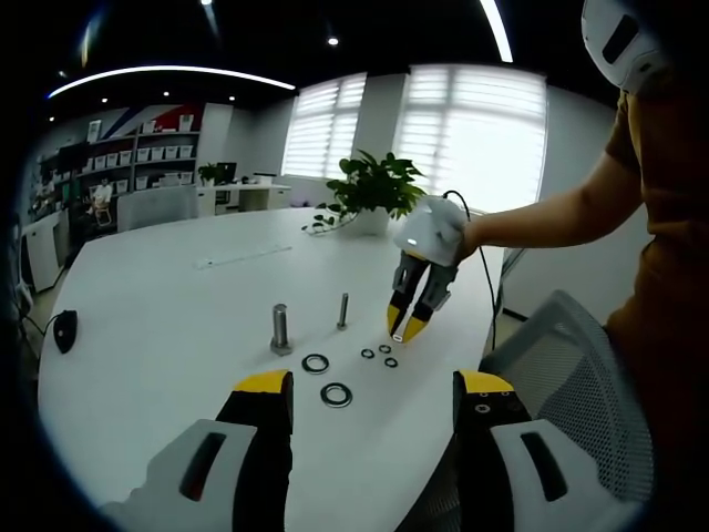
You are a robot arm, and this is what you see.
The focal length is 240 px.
> Tell me the distance from the camera to the surface at (296, 243). (Unit: centimeters)
74 cm or so.
> Find the depth of the surface at (470, 242). (Unit: centimeters)
31 cm from the camera.
> Is the surface at (271, 85) farther from the camera than the surface at (515, 164), or is it the other way around?
The surface at (271, 85) is the farther one.
> Measure the surface at (515, 164) to the surface at (466, 105), straight line. (Unit: centimeters)
My estimate is 84 cm.
> Which is nearest the camera out of the surface at (463, 155) and the surface at (219, 105)?
The closer one is the surface at (463, 155).
